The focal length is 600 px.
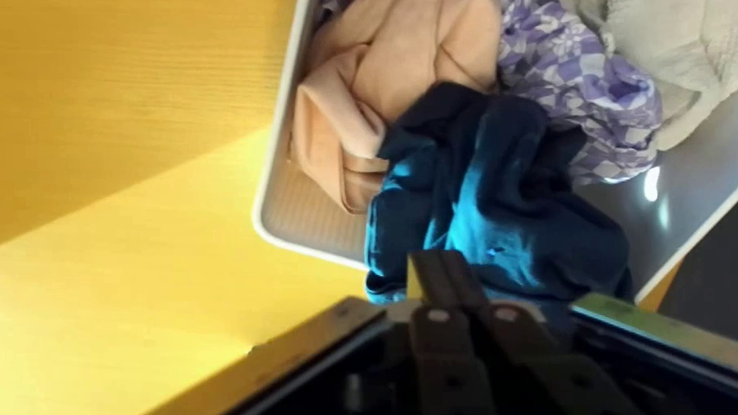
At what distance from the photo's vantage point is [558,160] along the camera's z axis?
15.31 inches

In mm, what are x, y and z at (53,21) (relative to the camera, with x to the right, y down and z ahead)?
(-278, -164, 521)

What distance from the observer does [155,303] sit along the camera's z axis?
2.450 ft

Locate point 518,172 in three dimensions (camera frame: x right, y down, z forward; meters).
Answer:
(0.090, -0.021, 0.367)

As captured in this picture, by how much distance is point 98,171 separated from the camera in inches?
24.44

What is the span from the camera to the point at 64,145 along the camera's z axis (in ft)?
1.981

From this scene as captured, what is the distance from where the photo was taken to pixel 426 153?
0.401 meters

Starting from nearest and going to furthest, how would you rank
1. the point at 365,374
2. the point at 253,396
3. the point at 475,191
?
the point at 253,396 < the point at 365,374 < the point at 475,191

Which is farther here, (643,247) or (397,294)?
(643,247)

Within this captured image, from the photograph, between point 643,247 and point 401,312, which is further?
point 643,247

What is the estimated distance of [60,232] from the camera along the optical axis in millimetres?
685

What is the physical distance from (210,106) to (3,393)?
70.2 centimetres

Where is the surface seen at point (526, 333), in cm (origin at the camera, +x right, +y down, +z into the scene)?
(3.2, 2.6, 12.2)

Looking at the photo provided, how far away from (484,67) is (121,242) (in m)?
0.475

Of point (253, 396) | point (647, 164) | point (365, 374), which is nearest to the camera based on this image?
point (253, 396)

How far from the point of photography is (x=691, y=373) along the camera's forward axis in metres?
0.109

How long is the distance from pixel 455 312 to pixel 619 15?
33.2 cm

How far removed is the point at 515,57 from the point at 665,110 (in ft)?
0.359

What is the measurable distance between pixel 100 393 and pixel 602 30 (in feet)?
2.815

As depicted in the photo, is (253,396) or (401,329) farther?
(401,329)

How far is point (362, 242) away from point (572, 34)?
0.196 metres

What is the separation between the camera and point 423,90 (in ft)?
1.342

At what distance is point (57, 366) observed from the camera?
86.5 centimetres
